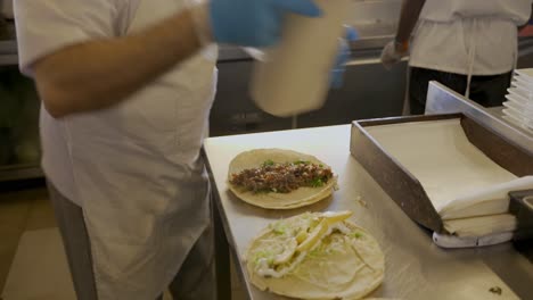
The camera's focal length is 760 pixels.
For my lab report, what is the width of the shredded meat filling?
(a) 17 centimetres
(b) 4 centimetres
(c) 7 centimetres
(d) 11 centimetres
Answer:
c
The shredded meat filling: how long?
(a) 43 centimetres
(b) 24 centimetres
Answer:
b
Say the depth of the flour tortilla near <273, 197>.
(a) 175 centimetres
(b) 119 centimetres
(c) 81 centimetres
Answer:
a
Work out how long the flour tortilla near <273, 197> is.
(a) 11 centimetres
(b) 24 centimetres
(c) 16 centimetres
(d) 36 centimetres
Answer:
b
